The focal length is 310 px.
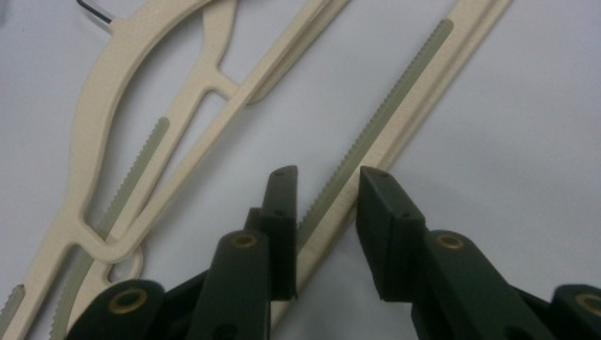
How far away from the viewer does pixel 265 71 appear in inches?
5.25

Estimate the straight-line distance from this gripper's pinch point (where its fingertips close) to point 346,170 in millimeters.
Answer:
12

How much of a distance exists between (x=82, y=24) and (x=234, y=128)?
3.87 inches

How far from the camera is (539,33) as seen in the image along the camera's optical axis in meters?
0.13

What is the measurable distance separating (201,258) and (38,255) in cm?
6.7

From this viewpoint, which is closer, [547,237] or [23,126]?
[547,237]

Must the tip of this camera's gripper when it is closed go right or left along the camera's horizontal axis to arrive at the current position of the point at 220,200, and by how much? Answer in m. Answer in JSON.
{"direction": "left", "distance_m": 0.040}

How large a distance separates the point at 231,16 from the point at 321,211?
0.323 ft

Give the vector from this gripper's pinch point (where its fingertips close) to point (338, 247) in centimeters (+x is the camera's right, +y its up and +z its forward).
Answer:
(0.5, -2.2, 0.1)

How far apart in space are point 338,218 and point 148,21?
126 mm

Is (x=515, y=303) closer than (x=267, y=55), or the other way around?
(x=515, y=303)

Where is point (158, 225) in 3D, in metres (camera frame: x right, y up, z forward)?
(-0.056, -0.022, 0.121)

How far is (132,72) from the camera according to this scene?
0.454ft

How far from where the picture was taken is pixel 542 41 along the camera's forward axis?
12.5cm

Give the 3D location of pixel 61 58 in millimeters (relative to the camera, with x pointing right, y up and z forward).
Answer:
(-114, 53, 146)

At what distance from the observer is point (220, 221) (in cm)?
12.0

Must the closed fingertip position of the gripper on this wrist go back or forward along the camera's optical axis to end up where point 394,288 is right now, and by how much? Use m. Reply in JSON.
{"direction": "back", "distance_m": 0.038}

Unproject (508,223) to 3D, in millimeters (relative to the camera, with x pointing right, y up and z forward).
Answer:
(75, -19, 110)

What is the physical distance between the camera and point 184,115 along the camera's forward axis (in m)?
0.13

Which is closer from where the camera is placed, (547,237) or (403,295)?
(403,295)

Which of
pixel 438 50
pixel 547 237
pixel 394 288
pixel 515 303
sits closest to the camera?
pixel 515 303

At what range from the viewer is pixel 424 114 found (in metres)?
0.12

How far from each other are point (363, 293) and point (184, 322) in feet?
0.22

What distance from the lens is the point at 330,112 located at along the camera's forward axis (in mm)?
127

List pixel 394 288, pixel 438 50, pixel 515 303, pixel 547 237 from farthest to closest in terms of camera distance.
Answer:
pixel 438 50
pixel 547 237
pixel 394 288
pixel 515 303

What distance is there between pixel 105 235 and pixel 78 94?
0.07 meters

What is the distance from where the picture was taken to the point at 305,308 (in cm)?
10.9
